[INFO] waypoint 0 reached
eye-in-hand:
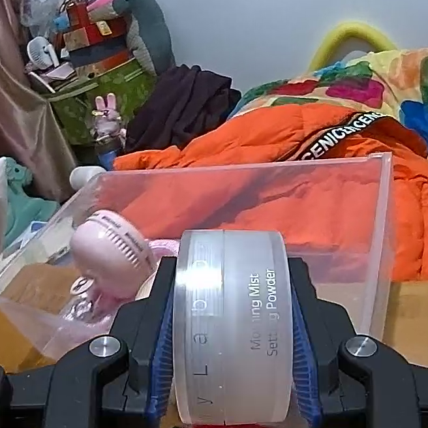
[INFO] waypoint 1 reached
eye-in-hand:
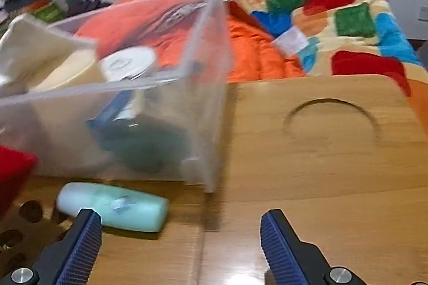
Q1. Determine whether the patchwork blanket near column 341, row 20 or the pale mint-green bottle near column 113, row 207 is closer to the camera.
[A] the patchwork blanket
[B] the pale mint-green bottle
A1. [B] the pale mint-green bottle

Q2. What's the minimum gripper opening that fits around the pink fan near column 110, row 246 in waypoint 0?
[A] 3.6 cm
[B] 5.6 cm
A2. [B] 5.6 cm

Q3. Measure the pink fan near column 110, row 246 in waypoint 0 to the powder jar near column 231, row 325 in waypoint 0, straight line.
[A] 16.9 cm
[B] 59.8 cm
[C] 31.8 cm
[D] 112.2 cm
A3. [A] 16.9 cm

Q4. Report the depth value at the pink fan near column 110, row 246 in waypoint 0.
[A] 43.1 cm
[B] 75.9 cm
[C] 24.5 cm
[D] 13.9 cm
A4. [C] 24.5 cm

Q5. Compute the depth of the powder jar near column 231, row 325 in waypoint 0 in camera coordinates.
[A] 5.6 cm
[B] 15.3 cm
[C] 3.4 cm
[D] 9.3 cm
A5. [D] 9.3 cm

